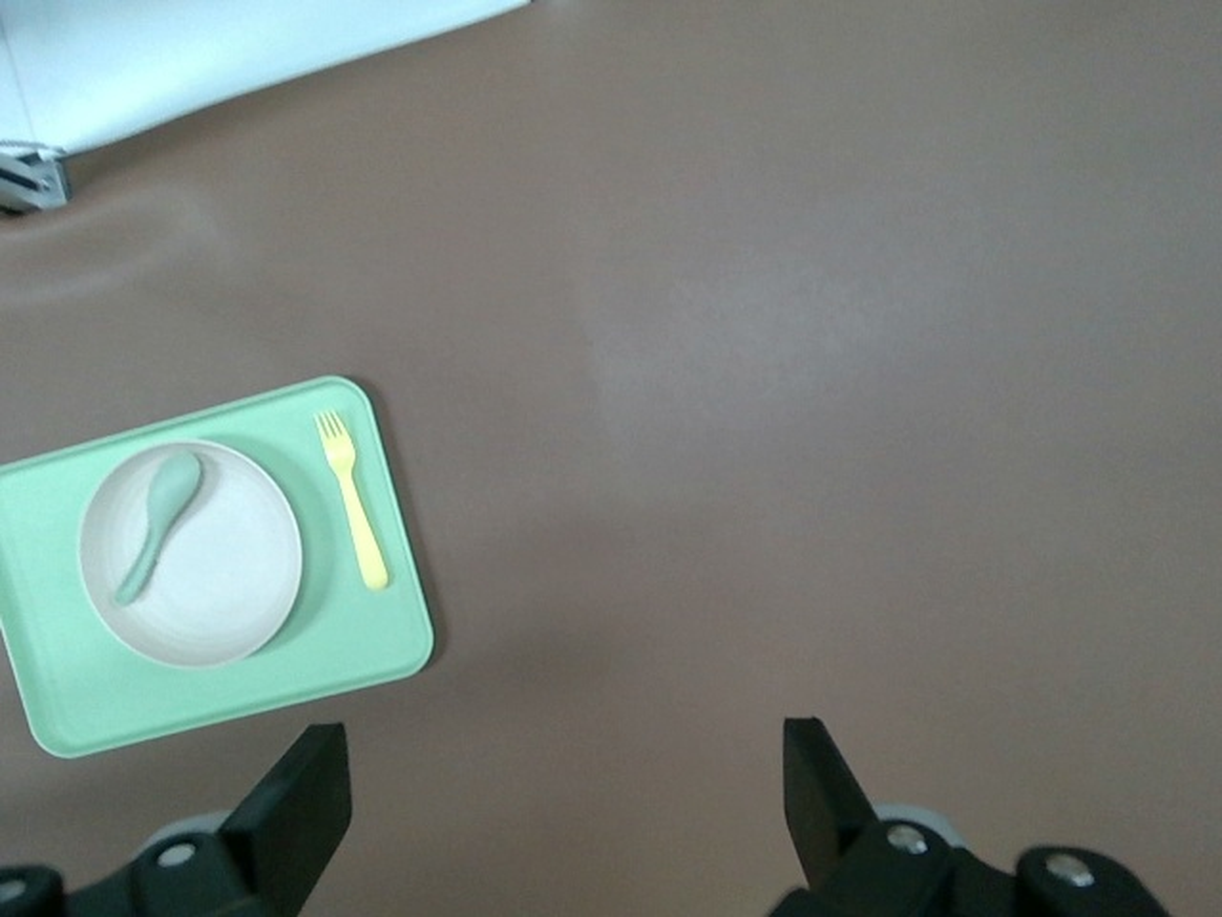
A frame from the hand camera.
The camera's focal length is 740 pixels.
Please report the distance between the lens and the pale grey-green spoon seen at (176, 482).
Answer:
about 62.5 centimeters
Width of the plate seen at (218, 597) please.
Answer:
about 19.0 centimeters
What's the camera depth reading for the fork seen at (337, 444)?
Answer:
about 63.4 centimeters
What's the depth of the light-green tray seen at (96, 696) in this frame?
Answer:
about 66.1 centimeters
